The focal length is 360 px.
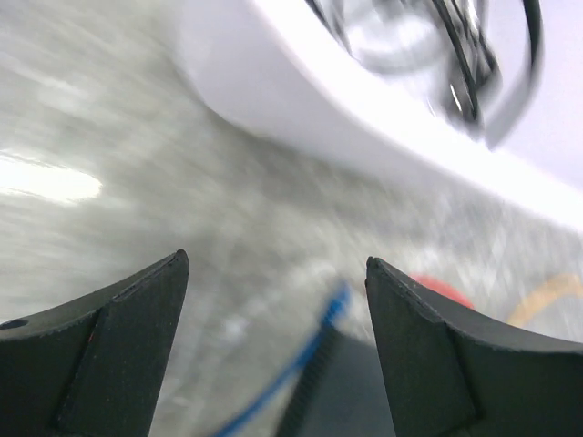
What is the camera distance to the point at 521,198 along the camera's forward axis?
161mm

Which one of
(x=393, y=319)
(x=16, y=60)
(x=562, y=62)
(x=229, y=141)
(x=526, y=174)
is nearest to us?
(x=393, y=319)

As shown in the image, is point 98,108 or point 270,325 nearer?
point 98,108

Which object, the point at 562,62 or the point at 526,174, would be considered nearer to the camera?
the point at 526,174

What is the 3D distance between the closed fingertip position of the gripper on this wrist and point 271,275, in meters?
0.112

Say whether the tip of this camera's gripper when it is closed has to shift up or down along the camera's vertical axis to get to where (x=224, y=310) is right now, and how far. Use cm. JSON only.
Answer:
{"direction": "down", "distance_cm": 4.3}

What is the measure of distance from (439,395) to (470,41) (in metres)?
0.363

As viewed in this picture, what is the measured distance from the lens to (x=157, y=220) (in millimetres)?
220

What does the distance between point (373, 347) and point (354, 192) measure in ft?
0.405

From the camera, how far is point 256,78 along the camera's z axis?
15.7 centimetres

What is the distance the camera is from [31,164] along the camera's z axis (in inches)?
7.42

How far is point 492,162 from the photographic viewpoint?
0.144 metres

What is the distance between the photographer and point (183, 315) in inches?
8.97

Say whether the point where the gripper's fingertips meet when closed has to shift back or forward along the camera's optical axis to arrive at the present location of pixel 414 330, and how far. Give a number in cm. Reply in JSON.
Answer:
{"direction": "back", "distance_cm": 5.6}

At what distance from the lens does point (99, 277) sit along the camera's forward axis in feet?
0.671

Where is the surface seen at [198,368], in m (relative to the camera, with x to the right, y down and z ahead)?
(-0.060, 0.097, 0.233)

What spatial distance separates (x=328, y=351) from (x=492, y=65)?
315 mm

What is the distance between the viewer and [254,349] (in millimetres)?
253

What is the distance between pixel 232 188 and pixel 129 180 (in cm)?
6.5

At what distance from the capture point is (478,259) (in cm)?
38.1

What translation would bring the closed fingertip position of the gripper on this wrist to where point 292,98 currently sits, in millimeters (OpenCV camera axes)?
(7, -72, 8)

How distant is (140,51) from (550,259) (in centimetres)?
51.6

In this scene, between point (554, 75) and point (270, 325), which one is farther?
point (554, 75)

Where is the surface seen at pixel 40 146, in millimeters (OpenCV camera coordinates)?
(-135, -40, 190)

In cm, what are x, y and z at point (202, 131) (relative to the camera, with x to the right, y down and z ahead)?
(-5.7, -5.9, 23.4)

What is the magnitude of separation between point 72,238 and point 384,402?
254 mm

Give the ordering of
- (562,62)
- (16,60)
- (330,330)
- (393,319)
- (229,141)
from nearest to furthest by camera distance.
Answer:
(393,319), (16,60), (229,141), (330,330), (562,62)
